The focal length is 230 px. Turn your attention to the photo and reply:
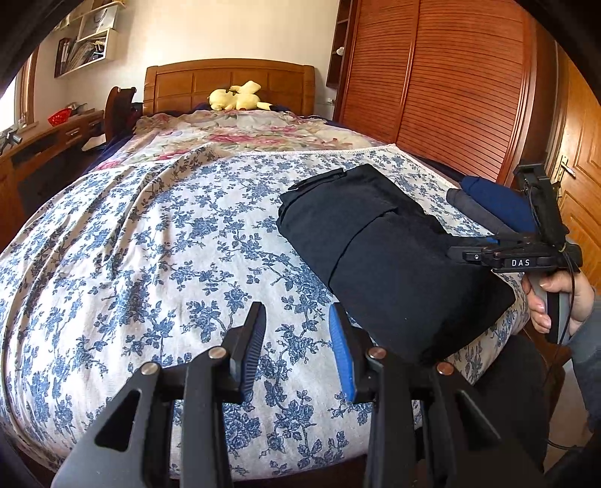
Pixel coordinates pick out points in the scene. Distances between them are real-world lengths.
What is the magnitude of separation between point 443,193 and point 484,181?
16.1 cm

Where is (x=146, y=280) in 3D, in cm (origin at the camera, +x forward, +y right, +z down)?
(24.8, -19.5, 4.0)

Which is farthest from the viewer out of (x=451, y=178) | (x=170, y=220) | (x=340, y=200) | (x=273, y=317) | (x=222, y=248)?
(x=451, y=178)

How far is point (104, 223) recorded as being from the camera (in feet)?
1.096

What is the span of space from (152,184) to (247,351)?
0.513 m

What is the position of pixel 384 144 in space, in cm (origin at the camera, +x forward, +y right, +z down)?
(90.2, 38.5, -46.7)

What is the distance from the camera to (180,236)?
1.090 ft

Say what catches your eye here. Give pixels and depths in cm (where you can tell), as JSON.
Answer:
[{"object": "wall shelf", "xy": [85, 49]}, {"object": "pink-flowered quilt", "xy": [240, 131]}, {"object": "black garment", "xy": [379, 244], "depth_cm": 22.3}, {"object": "table", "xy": [45, 139]}, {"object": "wooden headboard", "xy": [229, 81], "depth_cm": 142.7}, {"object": "red basket", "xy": [59, 117]}]

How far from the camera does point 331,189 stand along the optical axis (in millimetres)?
287

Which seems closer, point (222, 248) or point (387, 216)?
point (387, 216)

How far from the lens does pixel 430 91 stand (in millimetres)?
806

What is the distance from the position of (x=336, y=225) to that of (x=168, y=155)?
0.729 meters

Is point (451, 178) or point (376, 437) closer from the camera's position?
point (376, 437)

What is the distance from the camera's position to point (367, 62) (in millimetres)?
1160

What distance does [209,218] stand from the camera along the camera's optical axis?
1.272 feet

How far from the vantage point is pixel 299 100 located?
1715 millimetres

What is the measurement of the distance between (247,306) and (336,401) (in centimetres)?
13.4

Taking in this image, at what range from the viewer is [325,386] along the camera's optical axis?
0.574 ft
